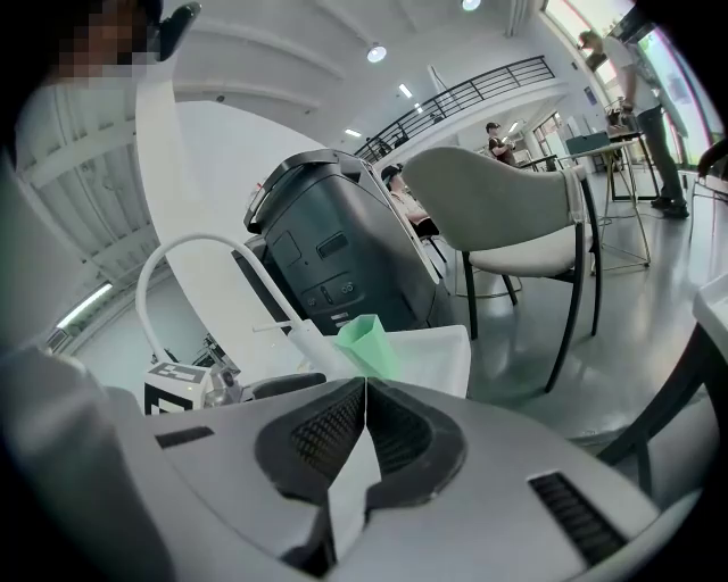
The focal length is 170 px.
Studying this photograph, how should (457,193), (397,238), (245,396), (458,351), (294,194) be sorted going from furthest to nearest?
(397,238) → (294,194) → (457,193) → (458,351) → (245,396)

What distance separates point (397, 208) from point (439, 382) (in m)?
0.812

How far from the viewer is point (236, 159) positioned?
4.142ft

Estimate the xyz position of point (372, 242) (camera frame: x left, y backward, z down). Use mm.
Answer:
(-20, -558, -165)

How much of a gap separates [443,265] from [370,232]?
1.474 metres

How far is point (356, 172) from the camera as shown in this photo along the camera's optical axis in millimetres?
528

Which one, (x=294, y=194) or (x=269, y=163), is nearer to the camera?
(x=294, y=194)

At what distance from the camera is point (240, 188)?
4.125 ft

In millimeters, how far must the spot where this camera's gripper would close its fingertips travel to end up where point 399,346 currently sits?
172

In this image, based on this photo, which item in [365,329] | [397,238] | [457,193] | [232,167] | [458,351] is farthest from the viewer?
[232,167]

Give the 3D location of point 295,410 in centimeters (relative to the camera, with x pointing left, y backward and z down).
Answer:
(2.9, -5.9, 4.8)

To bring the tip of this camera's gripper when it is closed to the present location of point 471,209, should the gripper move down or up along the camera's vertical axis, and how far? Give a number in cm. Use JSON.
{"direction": "up", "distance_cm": 23.4}

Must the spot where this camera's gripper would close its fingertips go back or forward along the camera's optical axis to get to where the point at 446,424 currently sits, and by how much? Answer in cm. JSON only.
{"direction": "back", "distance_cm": 5.7}

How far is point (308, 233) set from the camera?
57.5 centimetres

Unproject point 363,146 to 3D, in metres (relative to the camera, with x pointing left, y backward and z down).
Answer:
(0.100, -4.521, -4.684)

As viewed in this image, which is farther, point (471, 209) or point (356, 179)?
point (356, 179)

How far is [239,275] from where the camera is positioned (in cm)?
59.9

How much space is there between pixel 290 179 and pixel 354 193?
228 millimetres

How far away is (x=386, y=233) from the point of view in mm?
602

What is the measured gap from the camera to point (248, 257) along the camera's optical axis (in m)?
0.244

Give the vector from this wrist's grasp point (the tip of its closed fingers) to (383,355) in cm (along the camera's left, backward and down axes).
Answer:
(-3.0, -10.9, 2.9)

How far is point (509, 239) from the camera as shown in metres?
0.304

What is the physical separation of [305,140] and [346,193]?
2992mm

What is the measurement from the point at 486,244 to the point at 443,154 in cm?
22.6

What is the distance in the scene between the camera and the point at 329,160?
1.579ft

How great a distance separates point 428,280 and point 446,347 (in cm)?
61.1
